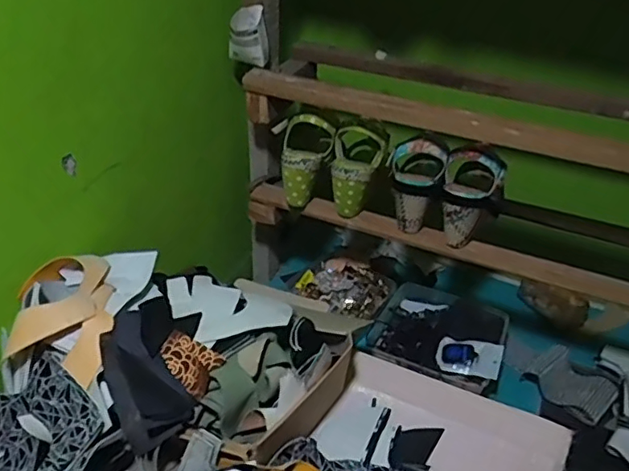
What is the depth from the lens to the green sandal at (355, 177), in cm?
87.7
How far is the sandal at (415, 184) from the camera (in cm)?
84.9
